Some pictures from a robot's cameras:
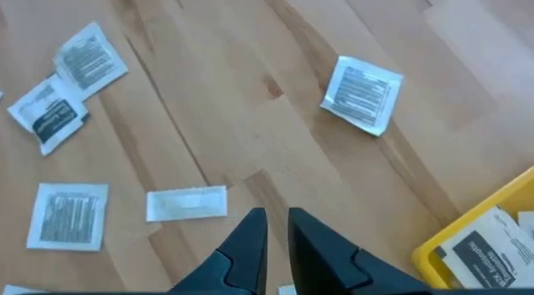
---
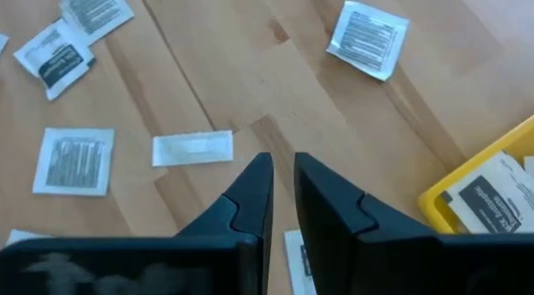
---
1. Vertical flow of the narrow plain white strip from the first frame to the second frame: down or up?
up
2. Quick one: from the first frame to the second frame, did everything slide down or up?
up
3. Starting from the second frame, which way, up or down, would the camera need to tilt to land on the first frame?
up
